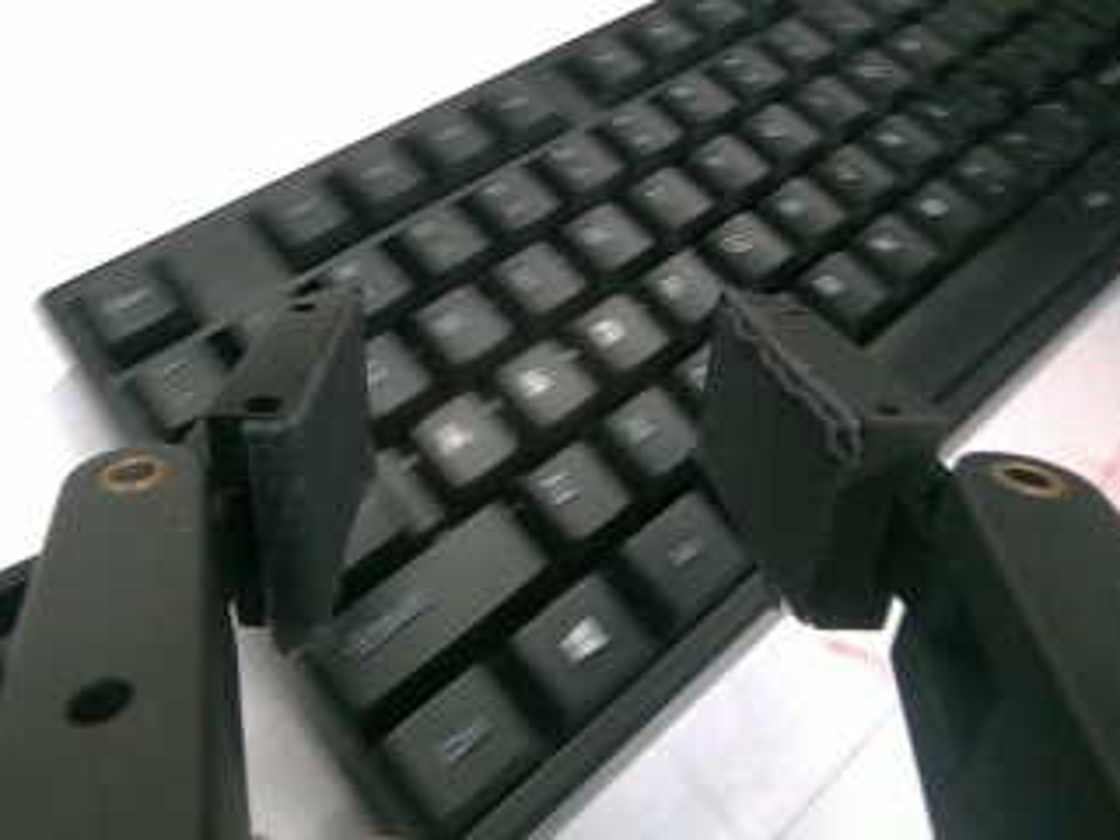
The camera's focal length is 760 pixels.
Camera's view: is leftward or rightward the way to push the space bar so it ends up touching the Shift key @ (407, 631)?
leftward
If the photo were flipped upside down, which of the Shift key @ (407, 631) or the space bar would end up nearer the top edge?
the Shift key
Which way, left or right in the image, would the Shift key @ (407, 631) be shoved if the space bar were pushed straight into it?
left
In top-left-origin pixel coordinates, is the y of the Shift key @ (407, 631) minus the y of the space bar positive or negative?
positive
